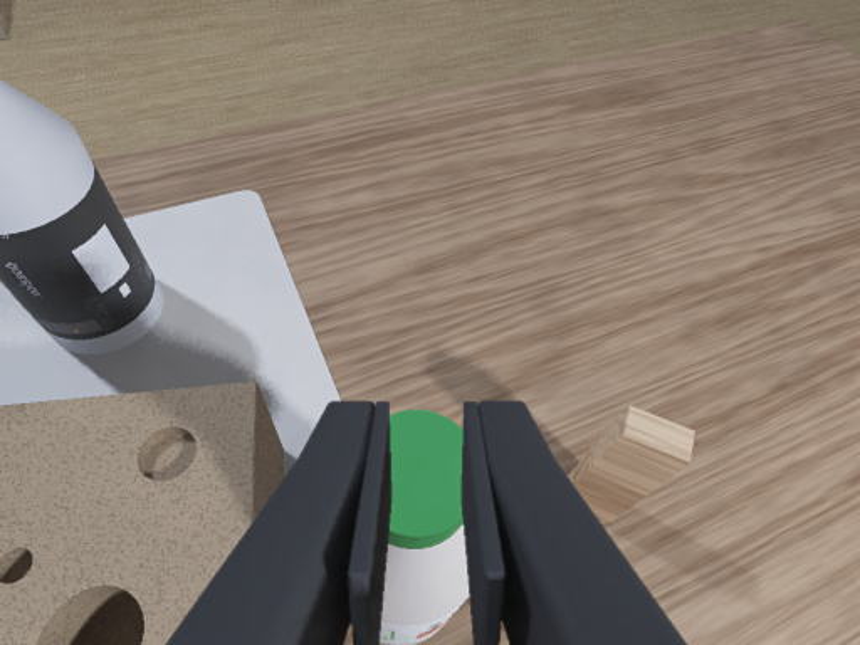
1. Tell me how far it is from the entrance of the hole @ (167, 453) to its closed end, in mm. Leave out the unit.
7
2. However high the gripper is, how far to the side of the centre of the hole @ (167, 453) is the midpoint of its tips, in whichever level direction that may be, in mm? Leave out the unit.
94
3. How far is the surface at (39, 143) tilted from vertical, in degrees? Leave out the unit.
29
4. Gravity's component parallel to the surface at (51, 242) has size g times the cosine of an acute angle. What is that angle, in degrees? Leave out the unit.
0
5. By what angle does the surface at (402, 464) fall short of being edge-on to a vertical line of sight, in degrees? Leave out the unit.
90
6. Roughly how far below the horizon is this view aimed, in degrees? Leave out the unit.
56
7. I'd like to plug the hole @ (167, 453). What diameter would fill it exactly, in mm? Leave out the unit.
20
